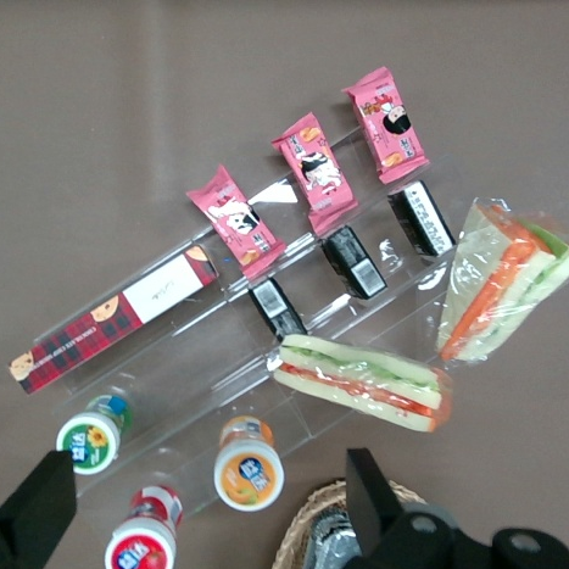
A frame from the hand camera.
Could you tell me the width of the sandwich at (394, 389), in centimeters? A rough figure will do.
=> 5 centimeters
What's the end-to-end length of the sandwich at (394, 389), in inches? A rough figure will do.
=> 6 inches
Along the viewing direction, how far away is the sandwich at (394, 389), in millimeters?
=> 374 millimeters
